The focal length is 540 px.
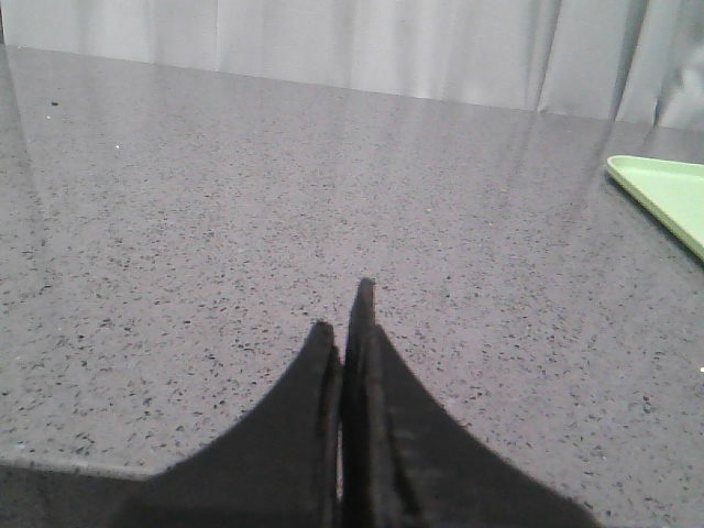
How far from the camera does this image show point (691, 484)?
0.627 feet

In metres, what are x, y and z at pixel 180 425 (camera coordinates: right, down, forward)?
(-0.060, 0.065, 0.191)

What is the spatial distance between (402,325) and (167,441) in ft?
0.386

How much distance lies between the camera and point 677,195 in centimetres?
48.0

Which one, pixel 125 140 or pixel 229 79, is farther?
pixel 229 79

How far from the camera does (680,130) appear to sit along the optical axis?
0.745m

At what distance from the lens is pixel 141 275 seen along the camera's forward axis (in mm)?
274

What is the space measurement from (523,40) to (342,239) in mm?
523

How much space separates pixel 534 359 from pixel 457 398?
0.051m

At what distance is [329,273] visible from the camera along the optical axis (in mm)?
295

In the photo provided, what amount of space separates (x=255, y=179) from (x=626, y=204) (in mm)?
303

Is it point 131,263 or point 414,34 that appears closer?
point 131,263

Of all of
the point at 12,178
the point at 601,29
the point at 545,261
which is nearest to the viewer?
the point at 545,261

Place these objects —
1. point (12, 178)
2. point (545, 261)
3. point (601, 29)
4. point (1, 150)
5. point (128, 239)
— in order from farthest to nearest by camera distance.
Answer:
point (601, 29) > point (1, 150) > point (12, 178) > point (545, 261) > point (128, 239)

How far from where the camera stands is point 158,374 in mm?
212

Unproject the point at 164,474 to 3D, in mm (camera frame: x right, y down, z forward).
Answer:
(-20, 25, 59)

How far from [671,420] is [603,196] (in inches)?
10.97

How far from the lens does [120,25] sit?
2.395ft

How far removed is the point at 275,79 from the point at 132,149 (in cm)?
35.6

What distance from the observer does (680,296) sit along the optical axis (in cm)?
31.5

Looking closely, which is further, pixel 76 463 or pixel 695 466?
pixel 695 466

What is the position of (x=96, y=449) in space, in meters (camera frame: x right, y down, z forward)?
(-0.084, 0.069, 0.178)

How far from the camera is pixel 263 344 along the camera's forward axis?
0.235 meters
